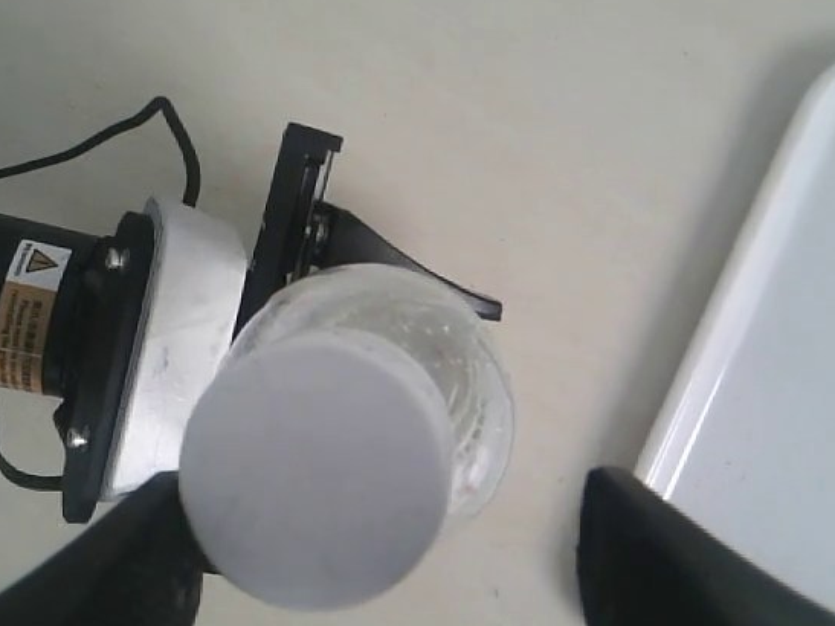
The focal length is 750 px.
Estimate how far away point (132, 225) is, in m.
0.181
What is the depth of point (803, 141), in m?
0.291
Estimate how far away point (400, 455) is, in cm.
9.9
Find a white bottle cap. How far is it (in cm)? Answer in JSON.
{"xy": [319, 443], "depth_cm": 10.1}
